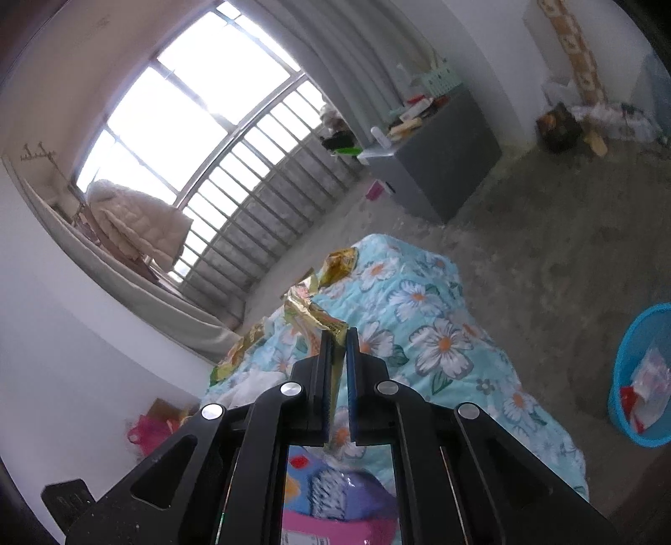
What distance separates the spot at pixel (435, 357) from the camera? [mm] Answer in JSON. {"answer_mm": 225}
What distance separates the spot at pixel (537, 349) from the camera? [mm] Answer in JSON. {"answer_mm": 519}
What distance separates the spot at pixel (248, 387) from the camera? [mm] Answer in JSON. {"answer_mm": 341}
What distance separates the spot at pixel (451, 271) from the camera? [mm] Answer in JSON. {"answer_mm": 453}
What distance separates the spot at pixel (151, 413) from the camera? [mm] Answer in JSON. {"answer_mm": 876}
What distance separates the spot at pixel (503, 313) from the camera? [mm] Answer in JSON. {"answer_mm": 655}
